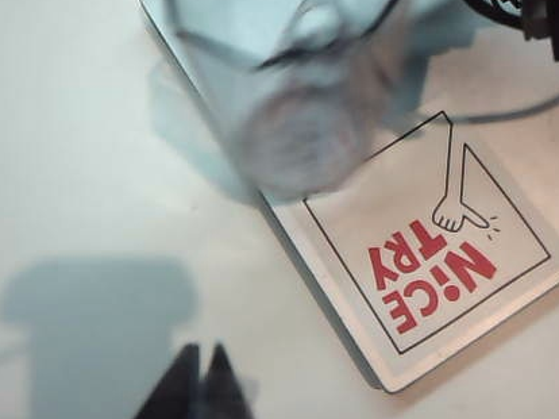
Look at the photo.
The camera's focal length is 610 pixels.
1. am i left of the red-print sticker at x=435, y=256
Yes.
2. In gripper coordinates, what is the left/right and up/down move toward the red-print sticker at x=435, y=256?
Go 82 millimetres right and 101 millimetres down.
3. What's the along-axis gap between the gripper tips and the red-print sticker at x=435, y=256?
Around 141 millimetres forward.
